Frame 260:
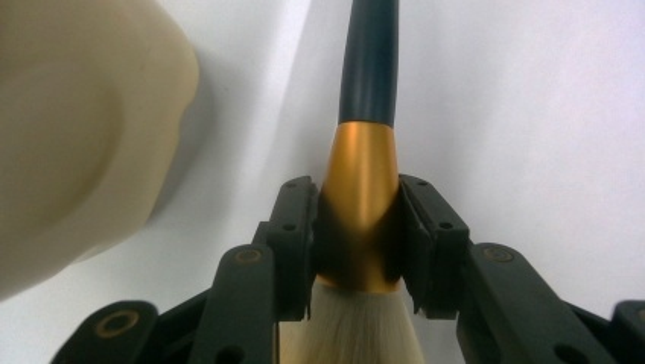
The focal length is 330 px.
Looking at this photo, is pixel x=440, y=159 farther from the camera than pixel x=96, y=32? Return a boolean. True
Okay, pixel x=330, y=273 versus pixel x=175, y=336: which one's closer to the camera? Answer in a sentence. Of pixel x=330, y=273 and pixel x=175, y=336, the camera is closer to pixel x=175, y=336.
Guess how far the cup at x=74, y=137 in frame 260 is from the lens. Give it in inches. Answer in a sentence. The cup at x=74, y=137 in frame 260 lies at roughly 2.6 inches from the camera.
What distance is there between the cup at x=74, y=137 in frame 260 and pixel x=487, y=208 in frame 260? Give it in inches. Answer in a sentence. The straight-line distance between the cup at x=74, y=137 in frame 260 and pixel x=487, y=208 in frame 260 is 5.3 inches.
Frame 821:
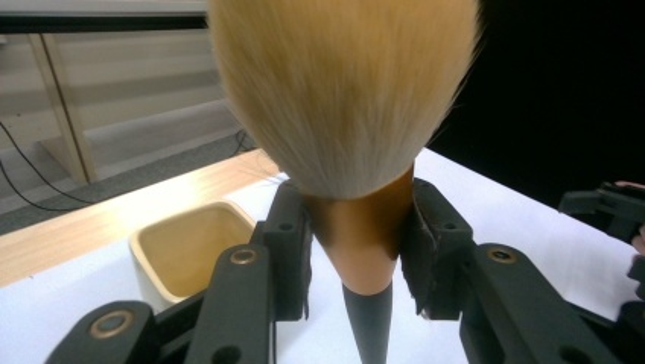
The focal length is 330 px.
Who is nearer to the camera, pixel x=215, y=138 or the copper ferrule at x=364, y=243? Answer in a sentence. Between pixel x=215, y=138 and the copper ferrule at x=364, y=243, the one closer to the camera is the copper ferrule at x=364, y=243.
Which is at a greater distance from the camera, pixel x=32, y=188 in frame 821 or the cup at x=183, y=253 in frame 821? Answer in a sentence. Of pixel x=32, y=188 in frame 821 and the cup at x=183, y=253 in frame 821, the more remote from the camera is pixel x=32, y=188 in frame 821.
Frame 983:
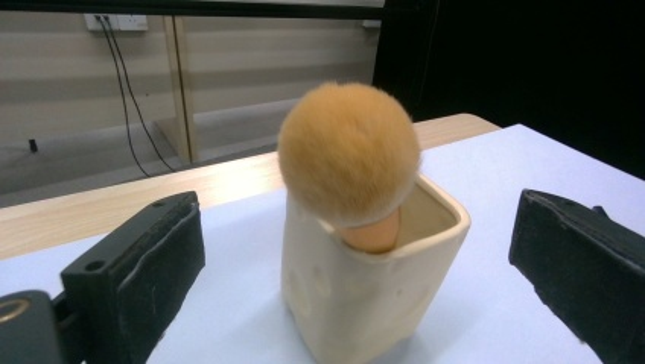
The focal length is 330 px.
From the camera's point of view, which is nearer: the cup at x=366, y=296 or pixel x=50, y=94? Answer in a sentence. Between the cup at x=366, y=296 and pixel x=50, y=94, the one closer to the camera is the cup at x=366, y=296.
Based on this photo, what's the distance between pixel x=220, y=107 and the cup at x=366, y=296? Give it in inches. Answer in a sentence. Taking depth into account, pixel x=220, y=107 and the cup at x=366, y=296 are 55.8 inches apart.
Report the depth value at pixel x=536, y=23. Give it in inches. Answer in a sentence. The range from the camera to pixel x=536, y=23 is 40.3 inches.
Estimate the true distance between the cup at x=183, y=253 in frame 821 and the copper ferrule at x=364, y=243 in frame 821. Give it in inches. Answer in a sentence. Measured point to point, the cup at x=183, y=253 in frame 821 and the copper ferrule at x=364, y=243 in frame 821 are 8.9 inches apart.
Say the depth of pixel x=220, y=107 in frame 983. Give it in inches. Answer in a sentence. Pixel x=220, y=107 in frame 983 has a depth from the camera of 56.7 inches.
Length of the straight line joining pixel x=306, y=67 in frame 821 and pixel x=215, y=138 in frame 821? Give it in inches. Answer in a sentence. Measured point to point, pixel x=306, y=67 in frame 821 and pixel x=215, y=138 in frame 821 are 76.1 inches apart.
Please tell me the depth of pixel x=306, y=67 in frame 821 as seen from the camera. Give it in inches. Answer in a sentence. Looking through the camera, pixel x=306, y=67 in frame 821 is about 2.1 inches away.
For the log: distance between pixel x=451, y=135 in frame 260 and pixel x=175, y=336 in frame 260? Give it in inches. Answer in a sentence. Taking depth into account, pixel x=451, y=135 in frame 260 and pixel x=175, y=336 in frame 260 are 4.4 inches apart.
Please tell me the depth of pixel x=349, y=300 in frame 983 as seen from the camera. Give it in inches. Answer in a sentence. Seen from the camera, pixel x=349, y=300 in frame 983 lies at a depth of 6.3 inches.
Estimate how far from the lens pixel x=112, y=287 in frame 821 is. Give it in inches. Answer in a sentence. The distance between the lens and pixel x=112, y=287 in frame 821 is 12.1 inches.
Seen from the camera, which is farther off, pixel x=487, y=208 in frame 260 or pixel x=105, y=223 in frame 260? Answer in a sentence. Measured from the camera, the farther of pixel x=487, y=208 in frame 260 and pixel x=105, y=223 in frame 260 is pixel x=487, y=208 in frame 260.
